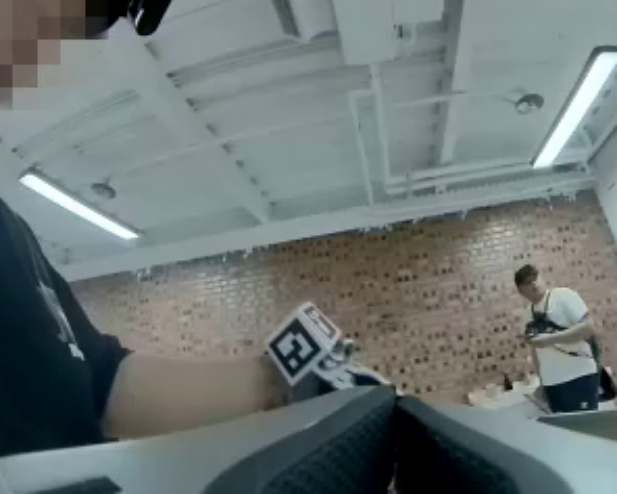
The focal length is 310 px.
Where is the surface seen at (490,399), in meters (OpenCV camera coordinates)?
(1.247, 1.131, 1.876)

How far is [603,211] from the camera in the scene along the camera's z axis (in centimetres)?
214.5

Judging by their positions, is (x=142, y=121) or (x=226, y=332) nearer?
(x=142, y=121)

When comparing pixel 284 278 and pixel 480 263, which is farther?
pixel 284 278

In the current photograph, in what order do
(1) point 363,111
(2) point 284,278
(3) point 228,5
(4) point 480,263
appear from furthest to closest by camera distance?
(2) point 284,278 → (4) point 480,263 → (1) point 363,111 → (3) point 228,5

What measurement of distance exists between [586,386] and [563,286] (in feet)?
3.899

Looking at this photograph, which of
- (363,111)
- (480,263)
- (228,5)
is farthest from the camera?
(480,263)

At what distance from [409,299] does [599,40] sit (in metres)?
2.539

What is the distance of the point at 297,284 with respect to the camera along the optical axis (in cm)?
307.4

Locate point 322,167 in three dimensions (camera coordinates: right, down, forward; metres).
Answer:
(0.105, -0.703, 2.783)

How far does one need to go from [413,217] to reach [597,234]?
5.921 feet

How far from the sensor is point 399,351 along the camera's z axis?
254.9cm

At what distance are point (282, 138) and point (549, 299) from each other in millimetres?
2249

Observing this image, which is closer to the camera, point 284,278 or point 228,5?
point 228,5

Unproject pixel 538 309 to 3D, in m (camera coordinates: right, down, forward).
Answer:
(1.468, 0.432, 1.661)

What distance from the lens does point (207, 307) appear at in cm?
330.6

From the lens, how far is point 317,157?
265.1cm

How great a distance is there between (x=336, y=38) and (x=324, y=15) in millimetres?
416

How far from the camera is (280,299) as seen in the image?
3.080 meters

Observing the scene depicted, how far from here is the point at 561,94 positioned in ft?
5.745

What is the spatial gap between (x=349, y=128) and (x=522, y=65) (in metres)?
1.339

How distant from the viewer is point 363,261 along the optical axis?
292.2cm

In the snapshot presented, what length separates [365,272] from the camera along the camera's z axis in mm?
2881
